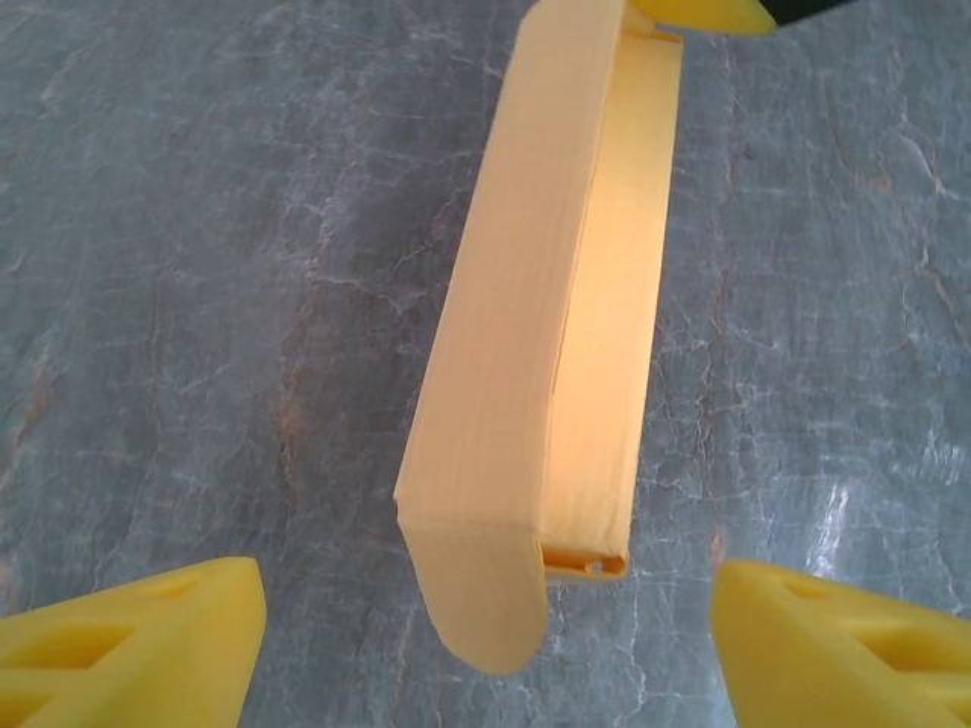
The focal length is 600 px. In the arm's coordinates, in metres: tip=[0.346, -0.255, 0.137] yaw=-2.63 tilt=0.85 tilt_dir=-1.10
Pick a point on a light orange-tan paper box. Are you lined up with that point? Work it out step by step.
Light orange-tan paper box: pixel (513, 493)
Spot straight below the gripper: (482, 590)
Offset right in the picture: about 0.005 m
Offset up in the picture: about 0.015 m
Picture right, in the arm's axes = (cos(yaw), sin(yaw)) = (cos(-2.63), sin(-2.63)) = (-0.872, -0.490)
Picture up, in the arm's axes = (-sin(yaw), cos(yaw)) = (0.490, -0.872)
Move = offset right * picture right + offset up * picture up = 0.005 * (-0.872, -0.490) + 0.015 * (0.490, -0.872) = (0.003, -0.016) m
Target = tip + move = (0.346, -0.255) + (0.003, -0.016) = (0.349, -0.271) m
Length of the move = sqrt(0.003^2 + (-0.016)^2) = 0.016 m
Lined up (within 0.02 m)? 0.016 < 0.02, so yes
